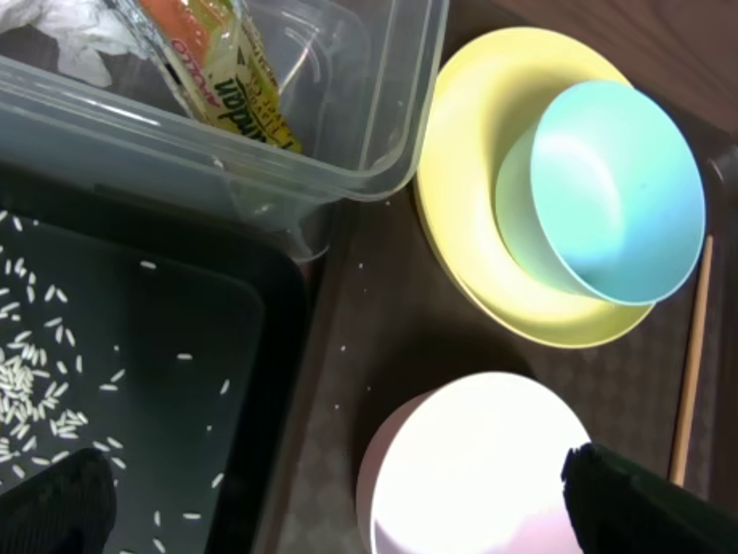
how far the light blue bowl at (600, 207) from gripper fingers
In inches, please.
about 11.4 inches
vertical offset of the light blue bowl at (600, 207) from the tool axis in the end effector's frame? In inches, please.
0.9 inches down
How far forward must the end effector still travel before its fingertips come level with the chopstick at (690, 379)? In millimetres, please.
about 200 millimetres
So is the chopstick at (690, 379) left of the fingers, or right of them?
right
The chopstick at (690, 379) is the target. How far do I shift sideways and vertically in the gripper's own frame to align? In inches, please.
8.9 inches right, then 4.9 inches down
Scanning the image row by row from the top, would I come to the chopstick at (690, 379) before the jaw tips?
yes
